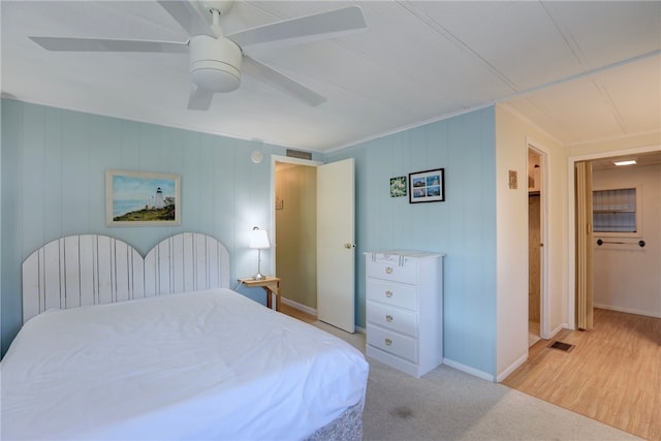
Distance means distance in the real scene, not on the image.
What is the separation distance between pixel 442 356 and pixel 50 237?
11.9ft

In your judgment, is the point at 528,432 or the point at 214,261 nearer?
the point at 528,432

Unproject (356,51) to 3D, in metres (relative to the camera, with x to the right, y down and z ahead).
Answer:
(0.16, -1.01, 1.86)

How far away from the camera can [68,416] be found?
1.08m

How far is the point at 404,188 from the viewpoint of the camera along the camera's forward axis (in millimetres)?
3361

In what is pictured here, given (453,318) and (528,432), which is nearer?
(528,432)

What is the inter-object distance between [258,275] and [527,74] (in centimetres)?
311

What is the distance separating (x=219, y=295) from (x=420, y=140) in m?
2.50

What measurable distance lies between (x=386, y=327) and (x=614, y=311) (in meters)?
4.08

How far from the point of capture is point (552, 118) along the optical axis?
3.04 metres

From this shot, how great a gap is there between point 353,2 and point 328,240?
9.71 feet

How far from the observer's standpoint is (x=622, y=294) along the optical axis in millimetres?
4664

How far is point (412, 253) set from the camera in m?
3.08

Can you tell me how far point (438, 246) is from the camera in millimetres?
3057

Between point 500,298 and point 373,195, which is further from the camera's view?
point 373,195

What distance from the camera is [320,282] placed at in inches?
168

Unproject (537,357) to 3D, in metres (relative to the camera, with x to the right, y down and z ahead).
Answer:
(2.06, 1.36, 3.10)

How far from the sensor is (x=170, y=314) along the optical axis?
7.70ft

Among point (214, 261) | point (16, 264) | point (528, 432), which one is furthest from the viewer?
point (214, 261)

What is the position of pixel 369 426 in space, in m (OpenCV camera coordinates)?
(0.26, 1.36, 2.07)

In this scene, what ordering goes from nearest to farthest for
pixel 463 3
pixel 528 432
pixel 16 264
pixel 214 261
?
pixel 463 3
pixel 528 432
pixel 16 264
pixel 214 261

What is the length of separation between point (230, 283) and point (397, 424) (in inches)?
88.1

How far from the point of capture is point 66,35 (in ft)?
5.56
